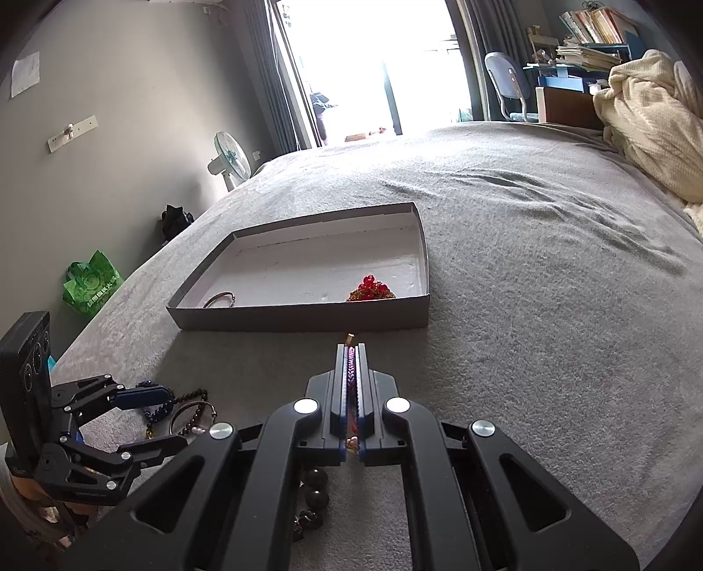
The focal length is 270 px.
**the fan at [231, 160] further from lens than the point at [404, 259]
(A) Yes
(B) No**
A

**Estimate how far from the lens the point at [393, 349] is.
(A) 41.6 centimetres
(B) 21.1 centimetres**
B

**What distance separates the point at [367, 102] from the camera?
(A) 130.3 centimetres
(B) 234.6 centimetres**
B

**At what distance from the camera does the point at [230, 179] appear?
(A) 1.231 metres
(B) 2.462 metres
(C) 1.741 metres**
C

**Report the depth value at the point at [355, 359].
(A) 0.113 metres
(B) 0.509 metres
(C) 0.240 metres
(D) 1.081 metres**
A

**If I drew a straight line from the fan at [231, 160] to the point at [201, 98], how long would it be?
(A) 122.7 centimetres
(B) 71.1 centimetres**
B

